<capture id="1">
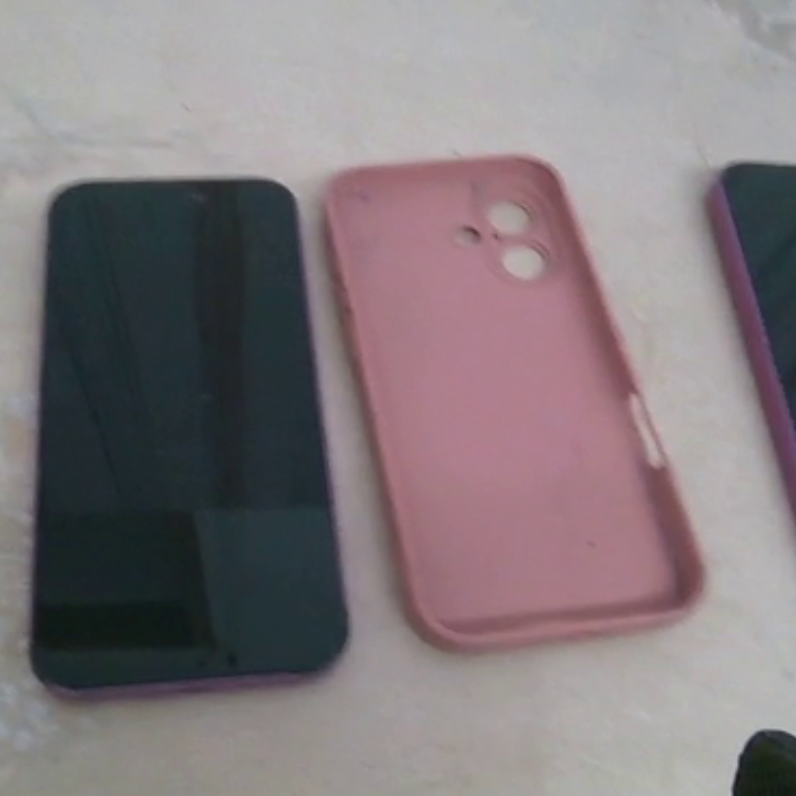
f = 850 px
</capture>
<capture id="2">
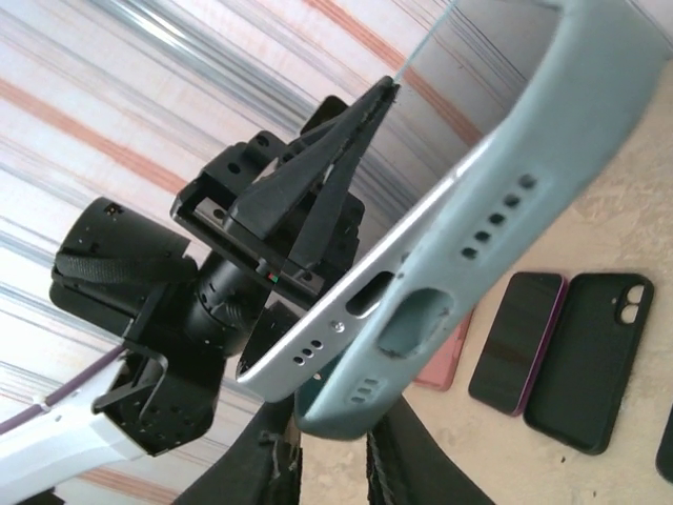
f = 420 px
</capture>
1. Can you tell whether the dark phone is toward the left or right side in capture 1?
left
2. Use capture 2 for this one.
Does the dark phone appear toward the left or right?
right
